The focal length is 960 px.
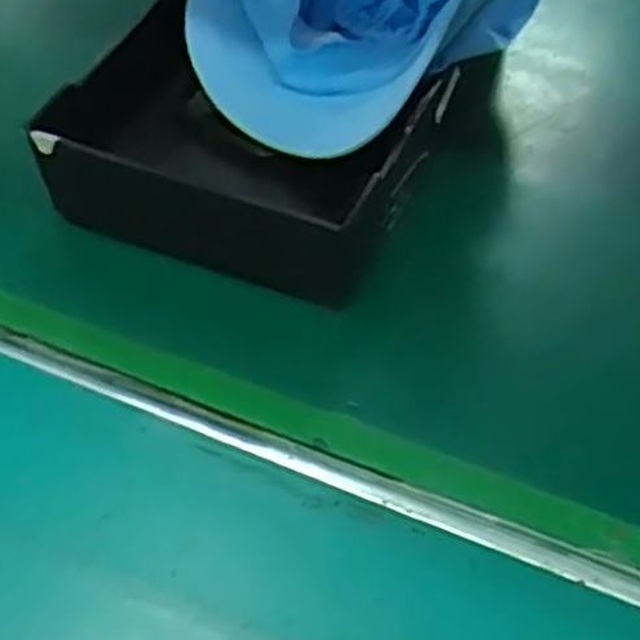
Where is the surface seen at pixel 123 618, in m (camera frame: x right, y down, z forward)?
(-0.082, 0.125, 0.398)

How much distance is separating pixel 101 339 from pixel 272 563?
136mm

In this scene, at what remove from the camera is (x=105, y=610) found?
40.1cm

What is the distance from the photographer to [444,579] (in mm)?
385

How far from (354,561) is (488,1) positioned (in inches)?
10.23

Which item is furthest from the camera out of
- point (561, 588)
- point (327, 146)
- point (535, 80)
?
point (535, 80)

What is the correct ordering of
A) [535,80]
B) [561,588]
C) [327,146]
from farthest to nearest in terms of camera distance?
[535,80] > [327,146] > [561,588]

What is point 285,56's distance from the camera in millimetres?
499

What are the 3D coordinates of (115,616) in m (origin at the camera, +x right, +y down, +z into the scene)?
(-0.085, 0.124, 0.399)

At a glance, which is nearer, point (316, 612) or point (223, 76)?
point (316, 612)

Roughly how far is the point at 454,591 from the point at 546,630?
0.040 m

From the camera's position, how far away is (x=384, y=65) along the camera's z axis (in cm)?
47.3

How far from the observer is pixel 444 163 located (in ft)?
1.675

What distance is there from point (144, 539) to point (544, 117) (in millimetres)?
321

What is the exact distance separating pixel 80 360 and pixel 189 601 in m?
0.126

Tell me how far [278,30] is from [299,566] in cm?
27.0

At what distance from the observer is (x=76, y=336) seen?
1.502 ft

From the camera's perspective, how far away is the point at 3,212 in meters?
0.515

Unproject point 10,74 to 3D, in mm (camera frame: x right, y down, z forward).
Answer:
(-173, -137, 574)

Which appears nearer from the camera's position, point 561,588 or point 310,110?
point 561,588

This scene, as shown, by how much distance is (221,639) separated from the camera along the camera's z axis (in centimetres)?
38.6

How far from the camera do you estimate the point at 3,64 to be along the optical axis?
57.9cm
